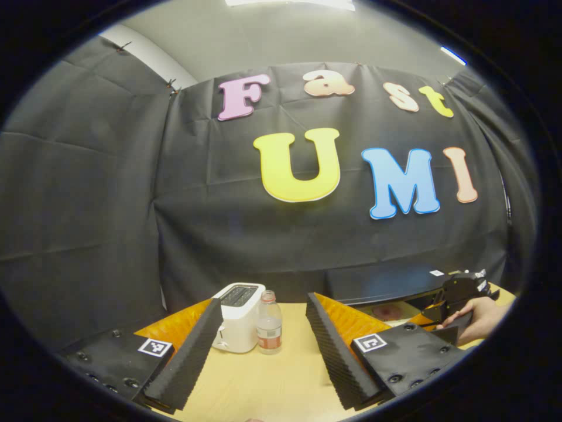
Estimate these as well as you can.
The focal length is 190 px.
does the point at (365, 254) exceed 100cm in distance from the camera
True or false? false
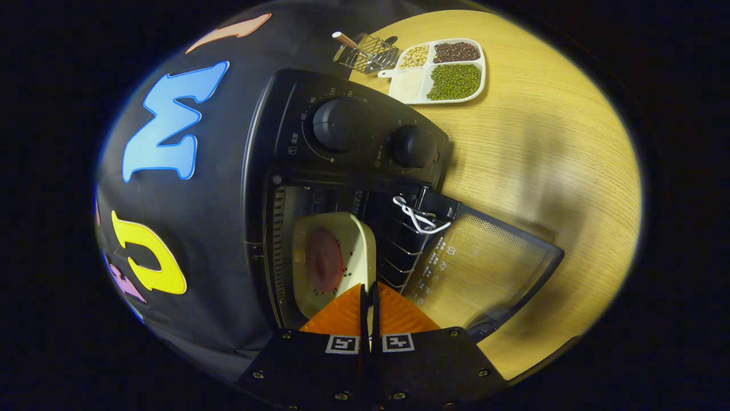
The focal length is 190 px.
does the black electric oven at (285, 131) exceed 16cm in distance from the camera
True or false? false
